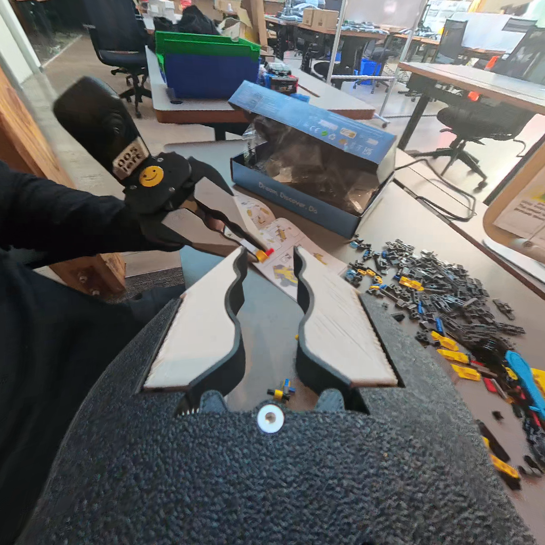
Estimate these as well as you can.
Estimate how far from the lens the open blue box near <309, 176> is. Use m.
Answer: 0.48
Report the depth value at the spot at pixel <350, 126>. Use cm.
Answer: 37
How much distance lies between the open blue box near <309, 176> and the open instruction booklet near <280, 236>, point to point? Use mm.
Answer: 154
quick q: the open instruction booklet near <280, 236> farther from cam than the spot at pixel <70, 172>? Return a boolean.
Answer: false
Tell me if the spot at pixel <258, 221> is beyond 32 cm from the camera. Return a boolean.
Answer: true
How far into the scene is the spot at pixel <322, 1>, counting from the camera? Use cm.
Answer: 317
